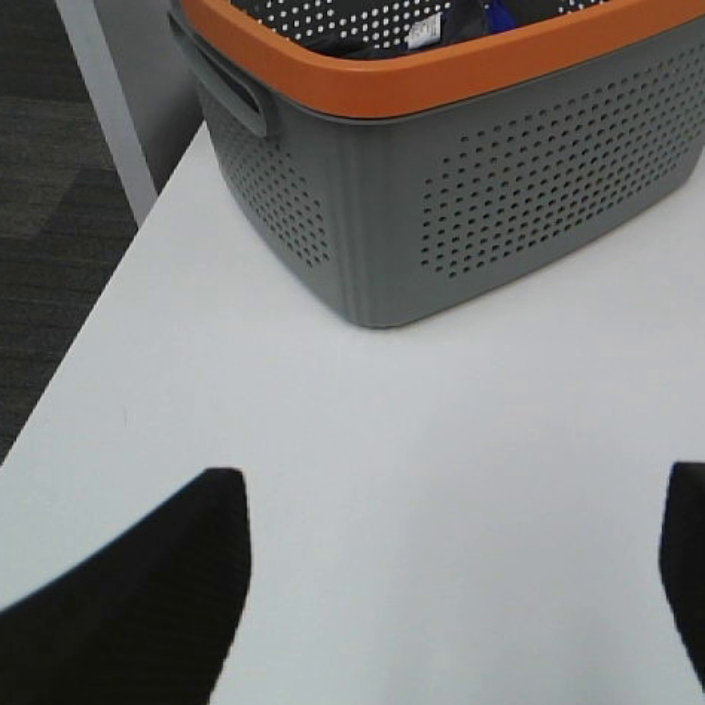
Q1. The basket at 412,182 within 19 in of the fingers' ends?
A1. yes

